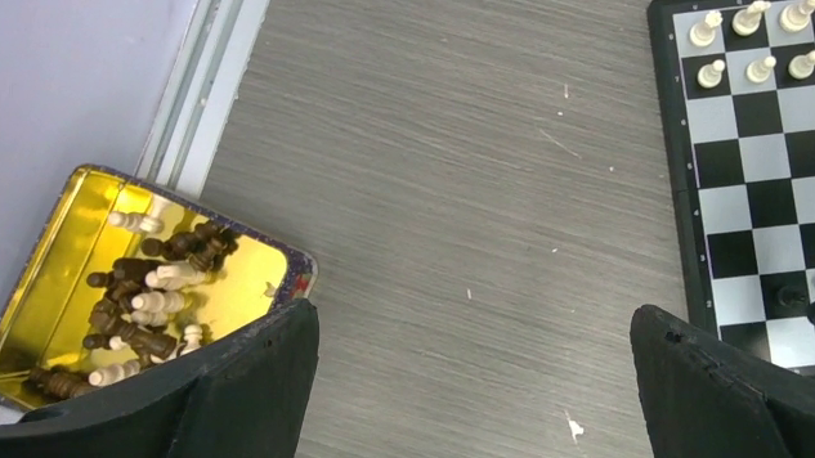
the board at (802, 155) separation from fingertips = 0.335 metres
fingers to the yellow box at (264, 277) forward along the gripper's axis = 0.168 metres
the yellow box at (264, 277) lateral position vs fingertips = Left: 0.161 metres
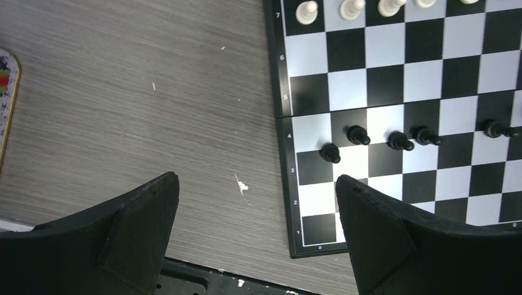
the board at (407, 70) separation from fingertips = 0.164 metres
fingers to the black pawn at (356, 134) forward along the gripper's axis = 0.070 metres
the black pawn at (356, 134) lateral position vs fingertips = Right: 0.083 metres
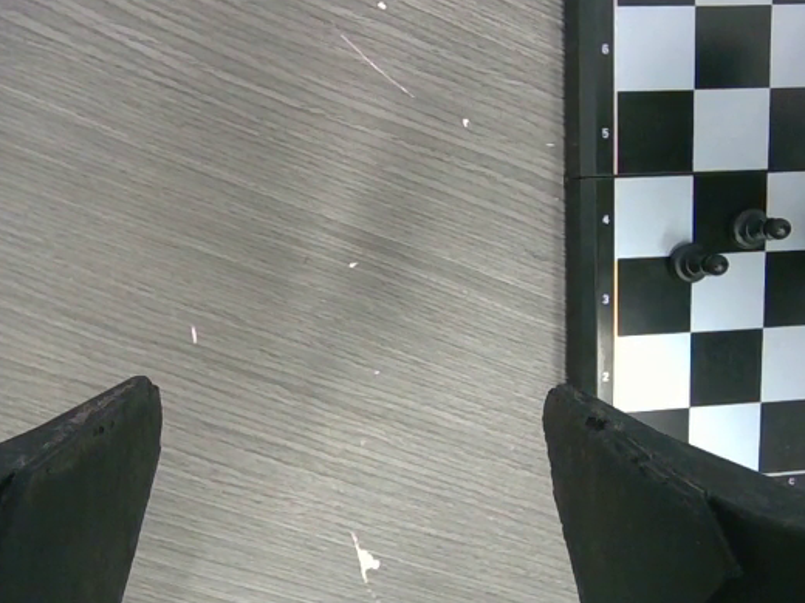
the black pawn at (692, 263) separation from fingertips = 0.178 metres
fingers to the board at (779, 98) forward along the gripper's axis = 0.152 metres
the board at (779, 98) lateral position vs fingertips = Right: 0.168 metres
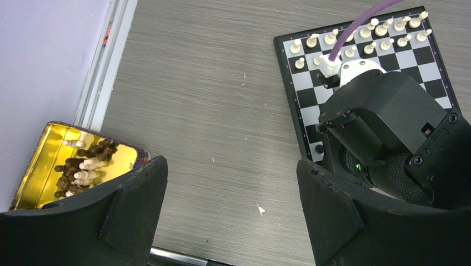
the board at (414, 59) separation from fingertips = 0.448 metres
